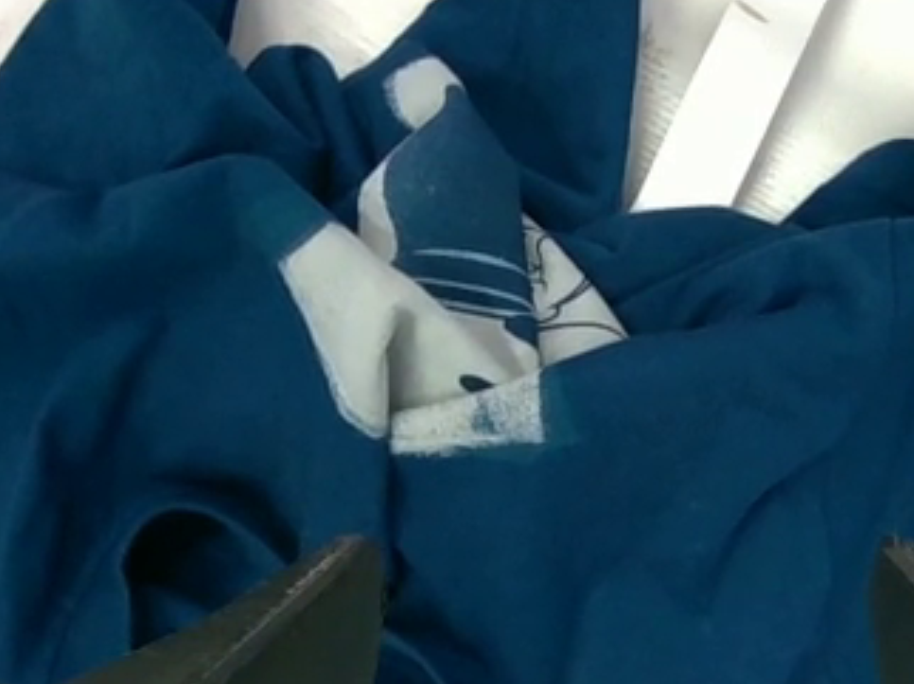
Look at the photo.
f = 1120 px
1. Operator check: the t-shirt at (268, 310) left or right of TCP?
Left
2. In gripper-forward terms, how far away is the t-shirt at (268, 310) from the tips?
0.147 m
